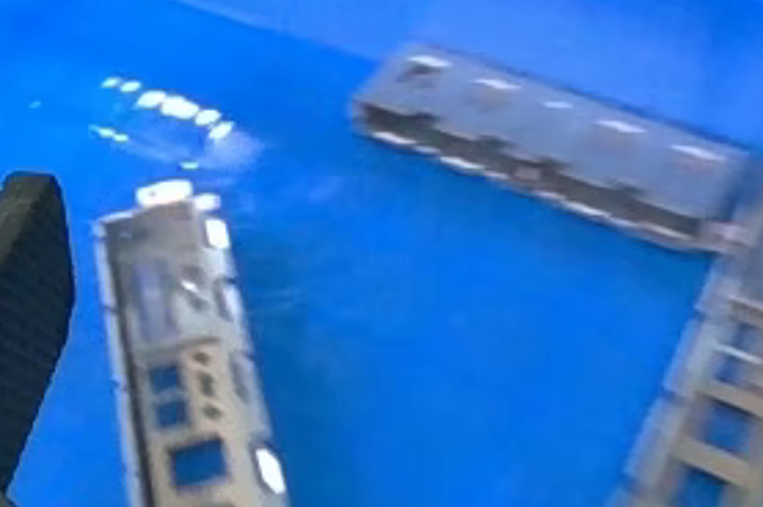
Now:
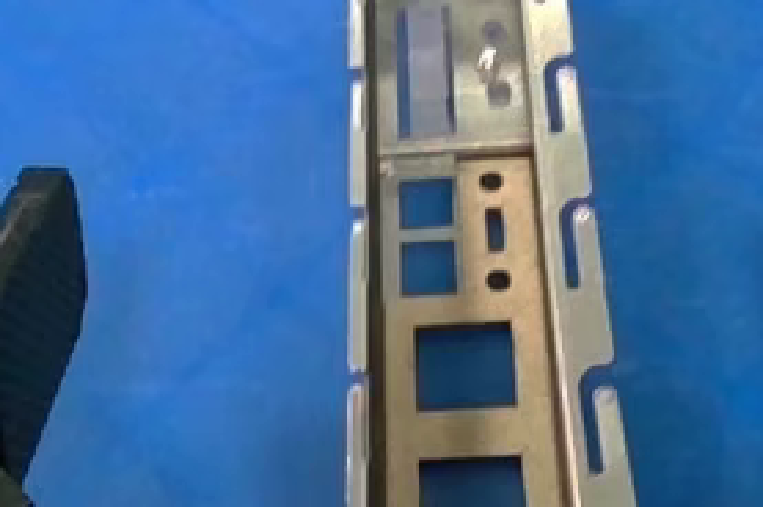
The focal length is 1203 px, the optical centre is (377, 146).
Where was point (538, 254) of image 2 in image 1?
[233, 392]
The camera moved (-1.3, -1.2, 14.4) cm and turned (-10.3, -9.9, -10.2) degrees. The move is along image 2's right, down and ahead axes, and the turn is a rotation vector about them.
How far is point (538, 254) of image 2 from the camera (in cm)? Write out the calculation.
Same point in image 1: (233, 392)
Lens distortion: small
With the camera's turn undone = (233, 392) rotated by (10.3, 9.9, 10.2) degrees = (421, 162)
Parallax in x = 421 - 538 = -117 px
Pixels from centre = 421 - 377 = 44 px
Depth = (focal length * move right - pixels from centre * move ahead) / parallax = (1203 * (-1.3) - 44 * 14.4) / (-117) = (-1563.9 - 633.6) / (-117) = -2197.5 / (-117) = 18.8 cm
